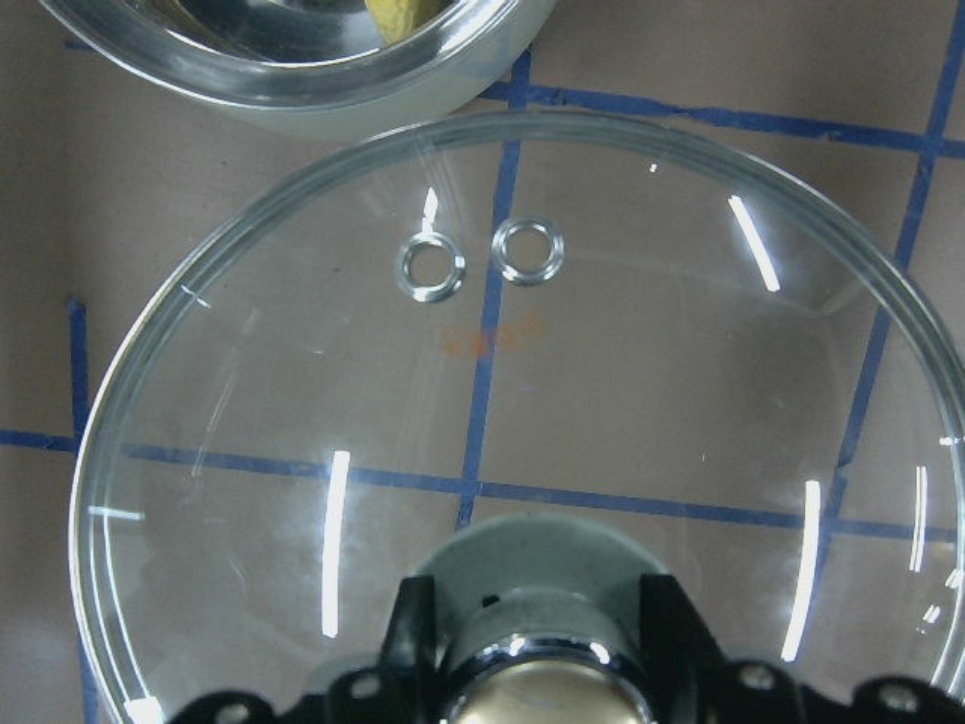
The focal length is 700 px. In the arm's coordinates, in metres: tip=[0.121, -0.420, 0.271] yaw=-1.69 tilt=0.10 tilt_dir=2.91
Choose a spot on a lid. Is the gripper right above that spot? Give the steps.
Lid: pixel (594, 317)
Going straight down, the gripper lands at: (538, 619)
Offset right in the image ≈ 0.050 m
Offset up in the image ≈ 0.034 m
Image right, in the arm's axes = (cos(yaw), sin(yaw)) = (cos(-1.69), sin(-1.69)) = (-0.119, -0.993)
Image up, in the arm's axes = (-sin(yaw), cos(yaw)) = (0.993, -0.119)
Move = offset right × image right + offset up × image up = 0.050 × (-0.119, -0.993) + 0.034 × (0.993, -0.119) = (0.028, -0.054) m
Target = tip + move = (0.121, -0.420) + (0.028, -0.054) = (0.149, -0.474) m
Length of the move = √(0.028² + (-0.054)²) = 0.061 m
Lined up (within 0.02 m)? 0.061 ≥ 0.02, so no
